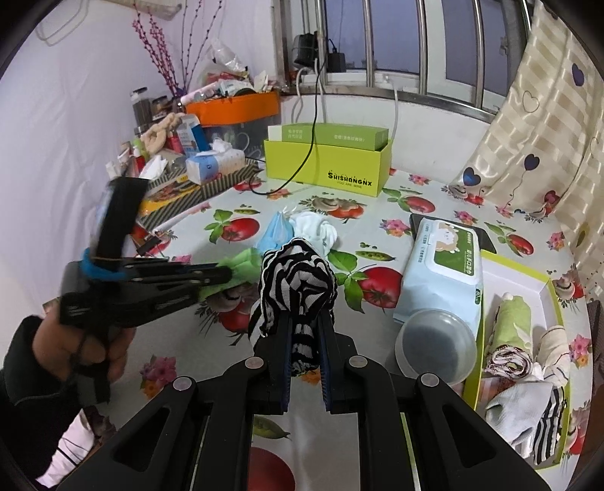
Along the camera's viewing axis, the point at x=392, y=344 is 0.207 m out.
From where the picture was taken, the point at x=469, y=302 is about 0.173 m away.
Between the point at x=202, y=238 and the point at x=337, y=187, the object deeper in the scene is the point at x=337, y=187.
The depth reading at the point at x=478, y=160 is 0.401 m.
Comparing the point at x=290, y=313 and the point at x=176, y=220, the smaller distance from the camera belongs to the point at x=290, y=313.
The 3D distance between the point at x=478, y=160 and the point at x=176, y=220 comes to 0.683 m.
